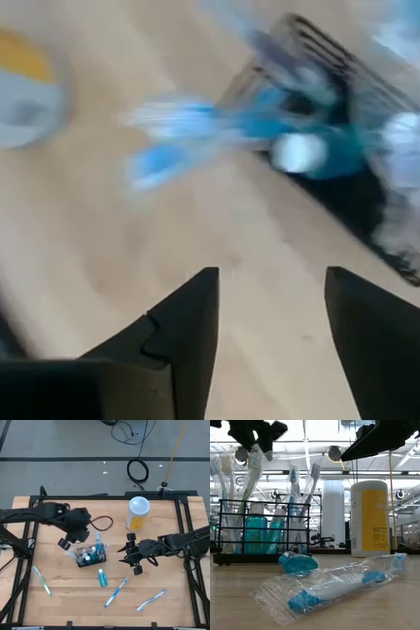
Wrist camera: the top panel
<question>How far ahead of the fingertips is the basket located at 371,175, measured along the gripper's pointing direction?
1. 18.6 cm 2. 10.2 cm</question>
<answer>1.</answer>
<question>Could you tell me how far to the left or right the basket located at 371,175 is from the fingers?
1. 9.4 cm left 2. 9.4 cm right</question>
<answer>2.</answer>
